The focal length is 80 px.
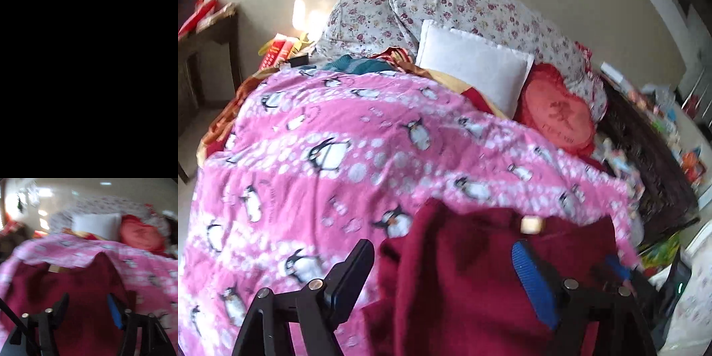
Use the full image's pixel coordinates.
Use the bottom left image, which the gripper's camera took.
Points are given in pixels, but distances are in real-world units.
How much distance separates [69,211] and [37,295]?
844 millimetres

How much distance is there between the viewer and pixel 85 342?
0.081 m

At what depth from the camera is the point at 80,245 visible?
35.8 cm

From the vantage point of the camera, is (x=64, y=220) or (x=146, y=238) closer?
(x=146, y=238)

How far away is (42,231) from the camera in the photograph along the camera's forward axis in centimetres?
123.2

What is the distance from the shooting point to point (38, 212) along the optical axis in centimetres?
102.0

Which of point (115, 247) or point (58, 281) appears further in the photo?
point (115, 247)

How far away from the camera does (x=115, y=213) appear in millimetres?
587

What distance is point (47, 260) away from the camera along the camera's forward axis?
26.0cm

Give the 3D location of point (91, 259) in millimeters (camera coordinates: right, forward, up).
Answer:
(6, 242, 22)

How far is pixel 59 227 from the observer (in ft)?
2.537

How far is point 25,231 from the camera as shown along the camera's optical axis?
4.265 feet

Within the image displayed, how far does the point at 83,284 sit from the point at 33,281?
12.1 centimetres

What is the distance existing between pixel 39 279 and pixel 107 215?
67.3cm

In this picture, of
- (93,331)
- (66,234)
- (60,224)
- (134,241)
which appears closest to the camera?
(93,331)

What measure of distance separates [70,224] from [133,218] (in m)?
0.582

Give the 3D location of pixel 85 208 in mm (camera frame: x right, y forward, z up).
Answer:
(-29, 652, 555)
